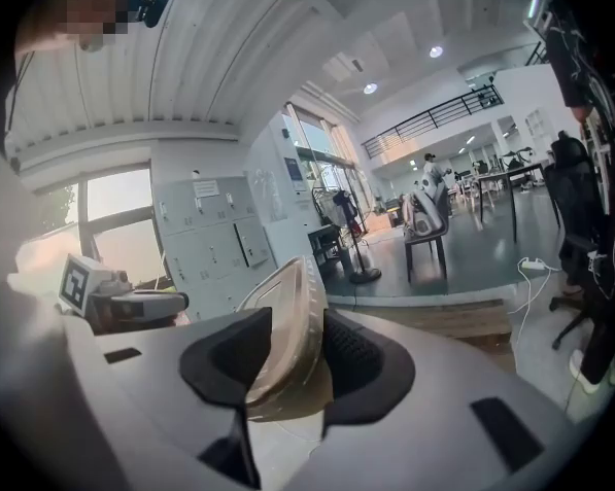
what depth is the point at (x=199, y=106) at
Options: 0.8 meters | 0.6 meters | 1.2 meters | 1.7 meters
1.2 meters
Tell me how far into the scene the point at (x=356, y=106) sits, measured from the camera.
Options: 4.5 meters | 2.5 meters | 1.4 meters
4.5 meters
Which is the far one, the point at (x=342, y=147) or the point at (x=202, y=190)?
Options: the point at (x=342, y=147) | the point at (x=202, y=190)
the point at (x=342, y=147)
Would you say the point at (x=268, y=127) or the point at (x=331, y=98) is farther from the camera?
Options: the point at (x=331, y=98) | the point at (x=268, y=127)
the point at (x=331, y=98)
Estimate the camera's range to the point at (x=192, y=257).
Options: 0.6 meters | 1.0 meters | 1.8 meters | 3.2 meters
1.0 meters
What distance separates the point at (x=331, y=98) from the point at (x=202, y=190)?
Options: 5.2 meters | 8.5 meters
5.2 meters
